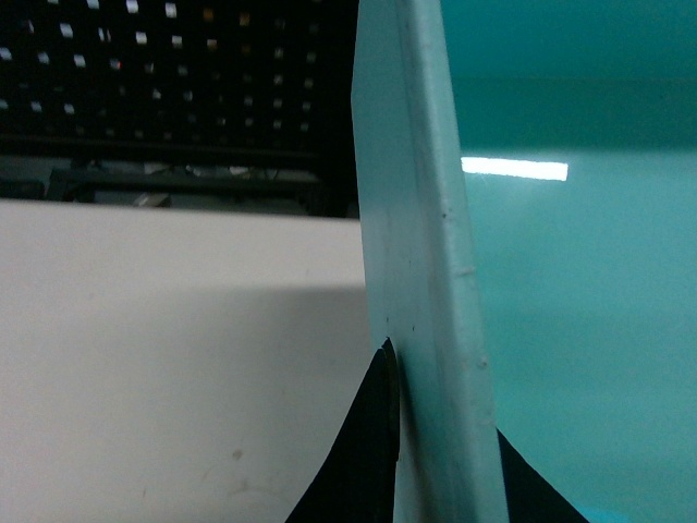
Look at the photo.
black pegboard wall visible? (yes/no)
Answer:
Yes
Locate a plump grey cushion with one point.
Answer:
I'd need a view that shows the plump grey cushion, and this one doesn't.
